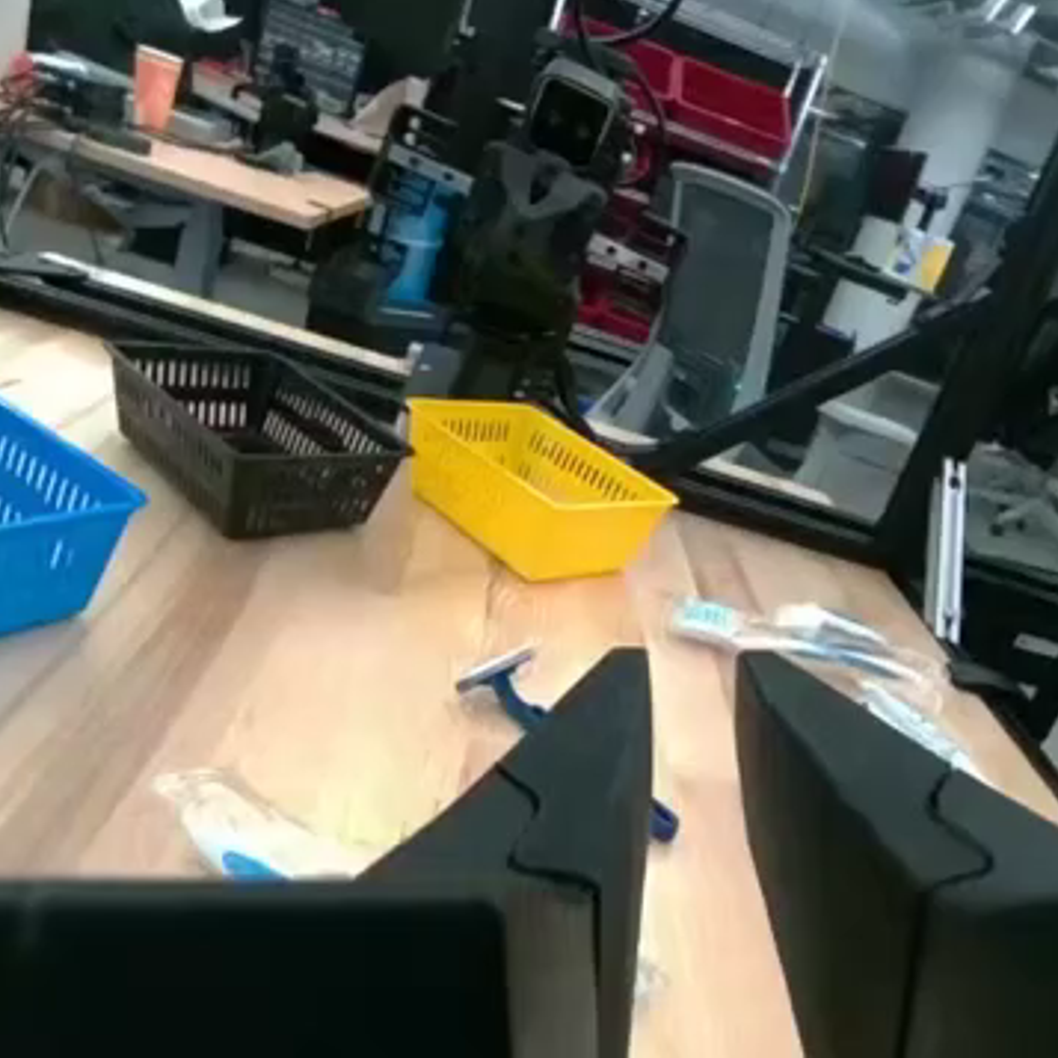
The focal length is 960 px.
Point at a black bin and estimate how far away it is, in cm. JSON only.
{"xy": [268, 422], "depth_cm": 61.6}
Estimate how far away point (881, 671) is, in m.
0.598
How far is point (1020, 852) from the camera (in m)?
0.061
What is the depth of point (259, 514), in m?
0.493
